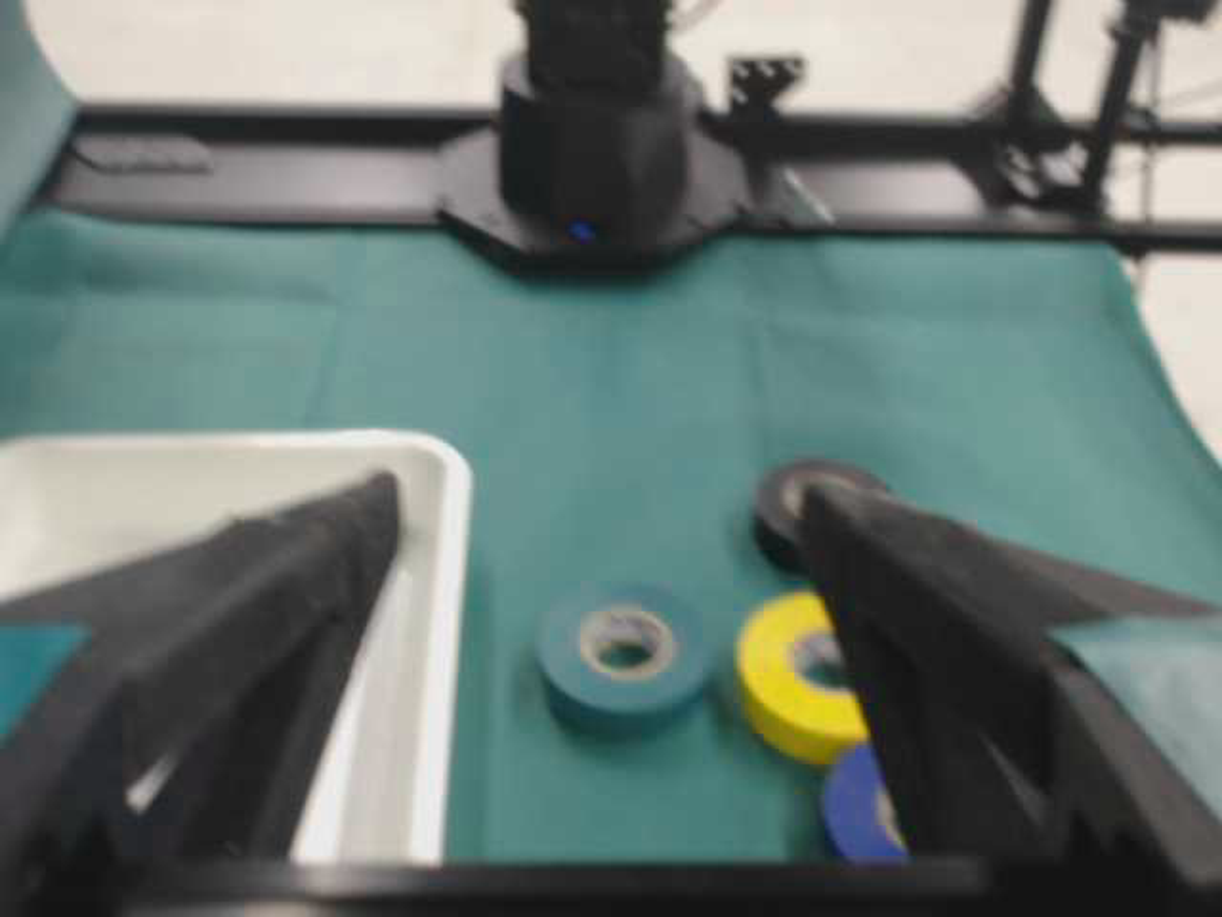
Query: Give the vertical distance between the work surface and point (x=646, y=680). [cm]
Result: 2.1
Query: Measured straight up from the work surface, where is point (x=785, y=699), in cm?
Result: 2.1
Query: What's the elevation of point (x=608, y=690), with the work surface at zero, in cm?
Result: 2.1
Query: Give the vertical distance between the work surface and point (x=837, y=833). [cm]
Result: 2.1
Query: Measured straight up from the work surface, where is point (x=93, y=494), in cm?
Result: 2.0
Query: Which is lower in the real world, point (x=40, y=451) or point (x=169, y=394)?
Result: point (x=169, y=394)
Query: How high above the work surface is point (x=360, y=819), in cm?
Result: 0.0
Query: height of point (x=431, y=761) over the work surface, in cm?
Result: 4.1
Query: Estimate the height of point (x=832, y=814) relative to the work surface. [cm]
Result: 2.1
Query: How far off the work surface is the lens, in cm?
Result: 39.3
